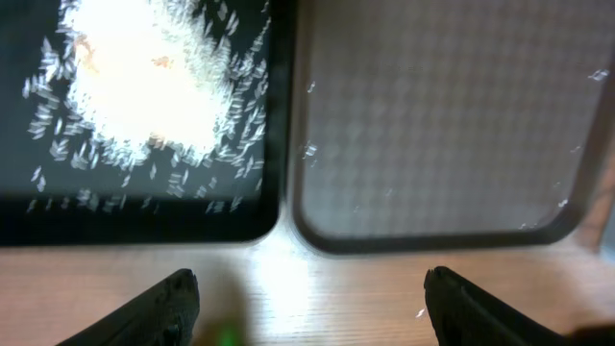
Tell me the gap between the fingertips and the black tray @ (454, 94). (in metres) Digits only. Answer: 0.222
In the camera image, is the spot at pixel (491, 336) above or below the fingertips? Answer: below
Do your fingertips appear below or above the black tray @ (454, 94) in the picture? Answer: below
